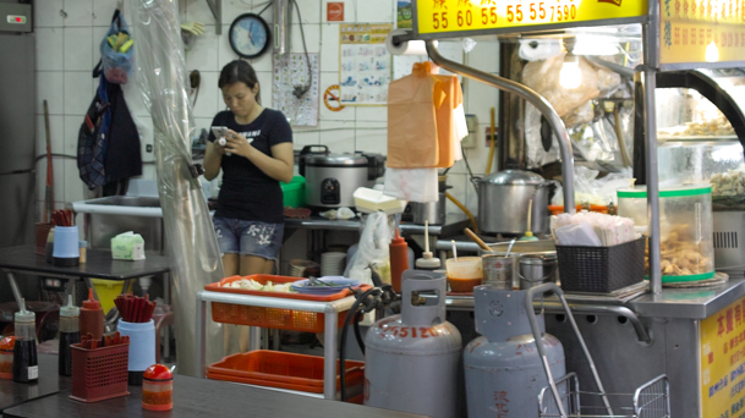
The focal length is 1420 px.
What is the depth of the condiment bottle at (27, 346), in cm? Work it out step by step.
Opposite edges: (25, 309), (25, 383)
Real size ≈ 18.6 cm
Size in pixels = 383 - 309 = 74 px
Distance = focal length · real size / size in pixels = 1420 · 18.6 / 74 = 356.9 cm
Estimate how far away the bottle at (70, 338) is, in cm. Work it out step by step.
Opposite edges: (70, 293), (68, 376)
Real size ≈ 22.9 cm
Size in pixels = √((70 - 68)² + (376 - 293)²) = 83 px
Distance = focal length · real size / size in pixels = 1420 · 22.9 / 83 = 391.8 cm
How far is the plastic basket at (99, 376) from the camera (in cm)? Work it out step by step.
Opposite edges: (100, 346), (100, 400)
Real size ≈ 12.9 cm
Size in pixels = 400 - 346 = 54 px
Distance = focal length · real size / size in pixels = 1420 · 12.9 / 54 = 339.2 cm
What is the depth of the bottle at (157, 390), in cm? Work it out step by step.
Opposite edges: (157, 363), (157, 411)
Real size ≈ 11.1 cm
Size in pixels = 411 - 363 = 48 px
Distance = focal length · real size / size in pixels = 1420 · 11.1 / 48 = 328.4 cm
